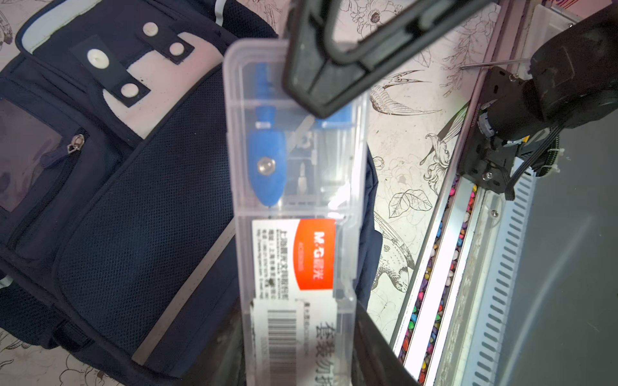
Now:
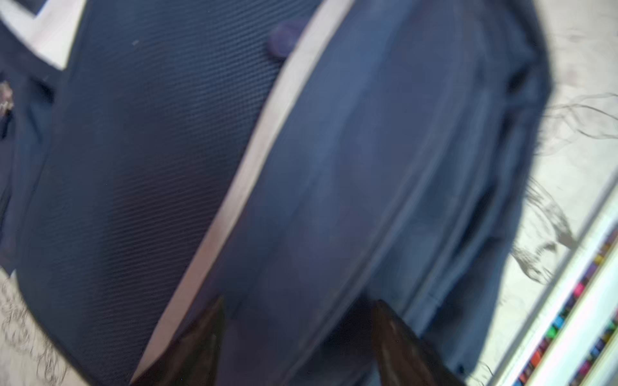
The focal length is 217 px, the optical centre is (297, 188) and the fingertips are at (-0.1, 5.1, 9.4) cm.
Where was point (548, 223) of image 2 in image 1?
[402, 255]
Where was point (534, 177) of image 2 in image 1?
[393, 228]
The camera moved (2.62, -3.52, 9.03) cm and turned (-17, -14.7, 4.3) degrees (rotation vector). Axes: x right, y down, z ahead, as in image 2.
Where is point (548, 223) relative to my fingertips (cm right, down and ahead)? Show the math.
Match in image 1: (402, 255)
Lens distortion: small
Corrected for the turn = (402, 255) rotated by (17, 14.7, -4.3) degrees = (479, 183)
Parallax in x = 479 - 548 = -69 px
Pixels from centre = 479 - 297 = 182 px
Depth = (focal length · move right - pixels from centre · move ahead) / parallax = (217 · 2.62 - 182 · 9.03) / (-69) = (568.54 - 1643.46) / (-69) = -1074.92 / (-69) = 15.6 cm
Right of the camera ≈ 18.1 cm
Down from the camera ≈ 2.3 cm
From the fingertips = (right, down, depth) - fingertips = (18.1, 2.3, 15.6) - (-0.1, 5.1, 9.4) = (18.2, -2.8, 6.2) cm
Between the fingers? no
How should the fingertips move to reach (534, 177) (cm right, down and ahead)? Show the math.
Match in image 1: (393, 228)
Lens distortion: small
Corrected for the turn = (393, 228) rotated by (17, 14.7, -4.3) degrees = (470, 153)
Parallax in x = 470 - 534 = -64 px
Pixels from centre = 470 - 297 = 173 px
Depth = (focal length · move right - pixels from centre · move ahead) / parallax = (217 · 2.62 - 173 · 9.03) / (-64) = (568.54 - 1562.19) / (-64) = -993.65 / (-64) = 15.5 cm
Right of the camera = (x - centre x) · depth / focal length = (534 - 297) · 15.5 / 217 = 16.9 cm
Down from the camera = (y - centre y) · depth / focal length = (177 - 188) · 15.5 / 217 = -0.8 cm
From the fingertips = (right, down, depth) - fingertips = (16.9, -0.8, 15.5) - (-0.1, 5.1, 9.4) = (17.0, -5.9, 6.1) cm
Between the fingers? no
